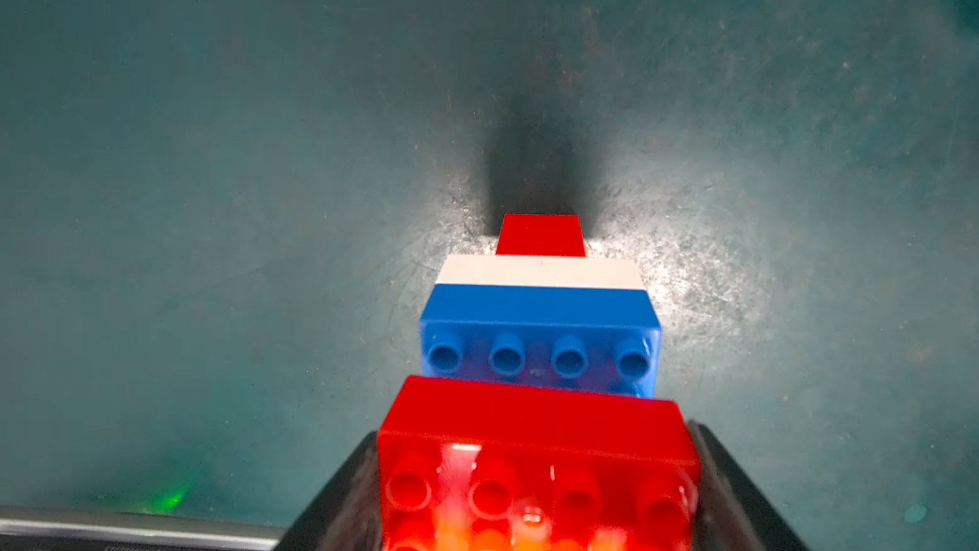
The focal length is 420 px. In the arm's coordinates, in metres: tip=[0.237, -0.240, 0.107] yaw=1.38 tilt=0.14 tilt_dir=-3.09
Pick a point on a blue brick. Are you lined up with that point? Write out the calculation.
Blue brick: at (538, 340)
Spot straight below the gripper: (530, 463)
Error right in the picture ~ 0.002 m
Error up in the picture ~ 0.017 m
Picture right, in the arm's axes = (cos(yaw), sin(yaw)) = (cos(1.38), sin(1.38)) = (0.190, 0.982)
Picture up, in the arm's axes = (-sin(yaw), cos(yaw)) = (-0.982, 0.190)
Move = error right * picture right + error up * picture up = 0.002 * (0.190, 0.982) + 0.017 * (-0.982, 0.190) = (-0.016, 0.005) m
Target = tip + move = (0.237, -0.240) + (-0.016, 0.005) = (0.221, -0.235) m
Length of the move = sqrt((-0.016)**2 + 0.005**2) = 0.017 m
Lined up (within 0.02 m)? 0.017 < 0.02, so yes
